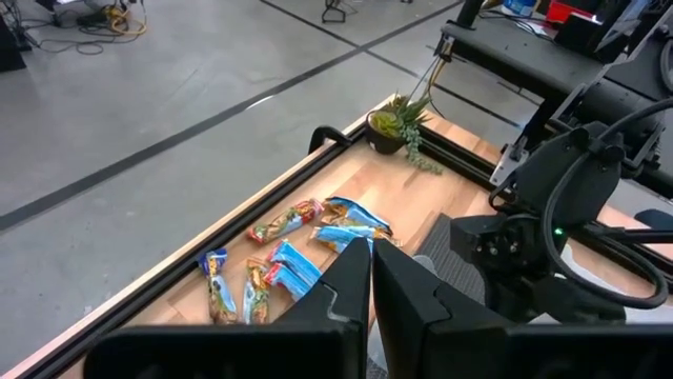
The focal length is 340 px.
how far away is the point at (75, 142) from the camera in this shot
Approximately 1.71 meters.
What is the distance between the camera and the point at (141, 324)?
I'd say 0.41 meters.
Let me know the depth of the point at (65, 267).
Somewhere near 1.27 meters.
